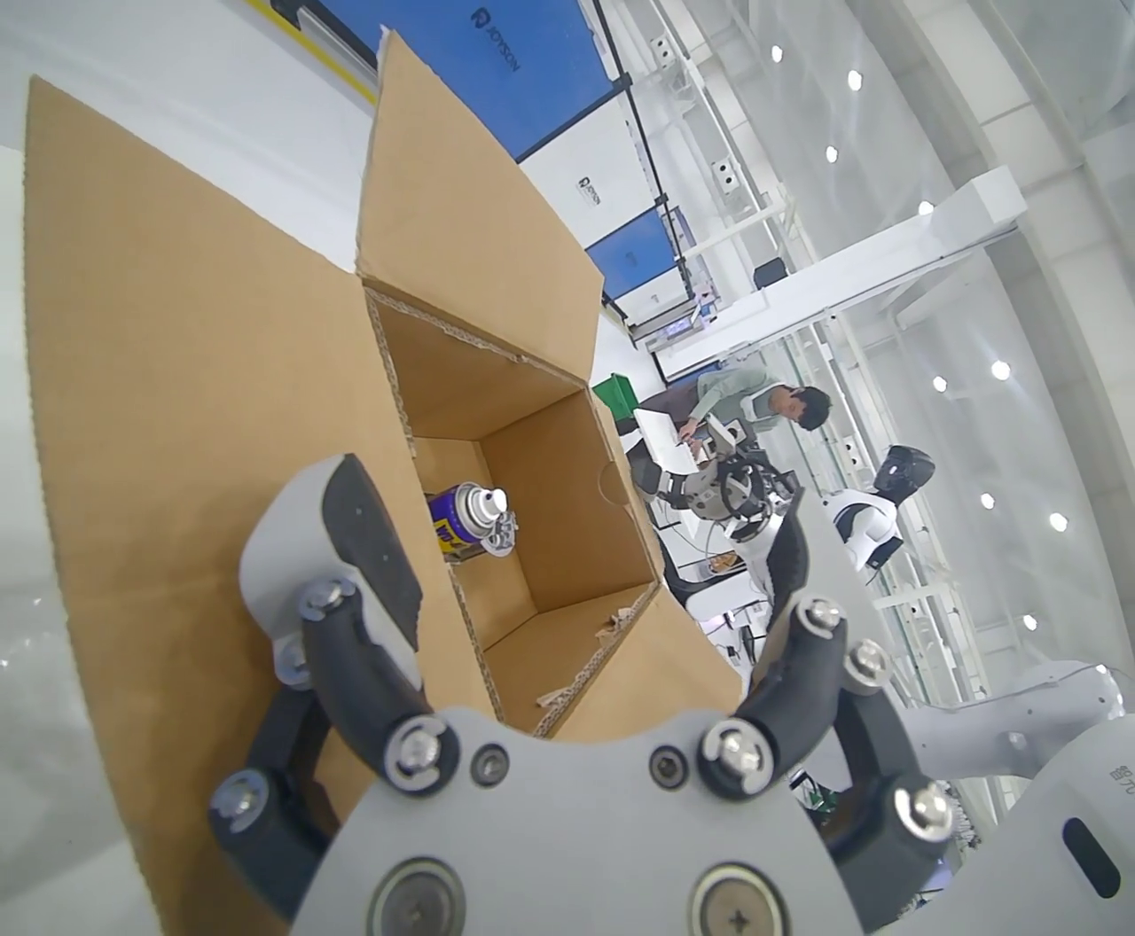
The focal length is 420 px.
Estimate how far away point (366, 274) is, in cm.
19.9
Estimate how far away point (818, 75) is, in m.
4.993
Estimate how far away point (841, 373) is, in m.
6.263
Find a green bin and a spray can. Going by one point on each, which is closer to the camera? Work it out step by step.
Green bin: at (616, 391), depth ≈ 217.6 cm
Spray can: at (466, 511), depth ≈ 29.9 cm
Depths: 29.9 < 217.6
Closer to the camera: spray can
